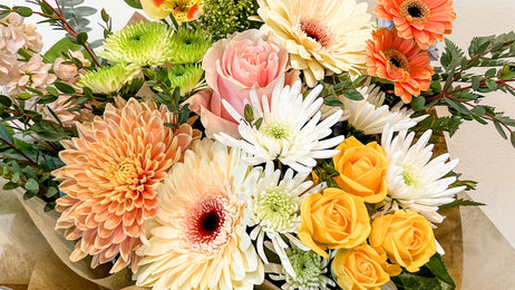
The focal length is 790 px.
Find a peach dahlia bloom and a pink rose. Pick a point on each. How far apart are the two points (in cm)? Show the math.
Peach dahlia bloom: at (117, 180), depth ≈ 47.5 cm
Pink rose: at (239, 77), depth ≈ 47.7 cm
Gap across the image ≈ 9.6 cm
Depth gap = 47.7 - 47.5 = 0.2 cm
Distance = sqrt(gap across the image^2 + depth gap^2) = sqrt(9.6^2 + 0.2^2) = 9.6 cm
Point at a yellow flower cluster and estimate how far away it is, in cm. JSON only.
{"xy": [357, 226], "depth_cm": 44.7}
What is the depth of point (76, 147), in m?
0.50
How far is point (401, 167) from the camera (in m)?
0.47
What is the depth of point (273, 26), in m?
0.51
